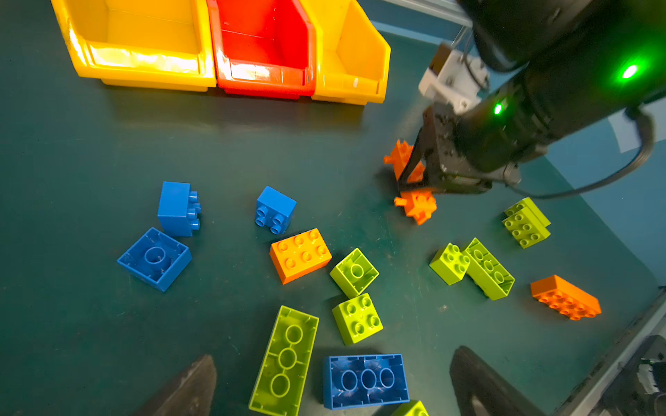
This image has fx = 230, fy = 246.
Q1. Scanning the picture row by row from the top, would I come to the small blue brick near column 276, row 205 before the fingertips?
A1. Yes

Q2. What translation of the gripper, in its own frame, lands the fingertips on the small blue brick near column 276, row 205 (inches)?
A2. Left 1.8 in; up 0.3 in; forward 5.2 in

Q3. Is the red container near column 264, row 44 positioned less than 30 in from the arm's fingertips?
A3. Yes

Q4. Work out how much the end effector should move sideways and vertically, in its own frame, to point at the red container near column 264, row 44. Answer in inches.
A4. Left 3.8 in; up 6.4 in

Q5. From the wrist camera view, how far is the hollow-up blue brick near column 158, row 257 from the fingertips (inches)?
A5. 6.1 in

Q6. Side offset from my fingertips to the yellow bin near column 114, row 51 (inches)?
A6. Left 7.8 in

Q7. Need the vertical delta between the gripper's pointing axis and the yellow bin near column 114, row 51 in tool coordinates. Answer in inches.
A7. Up 5.0 in

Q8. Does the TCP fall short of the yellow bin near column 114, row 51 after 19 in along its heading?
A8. No

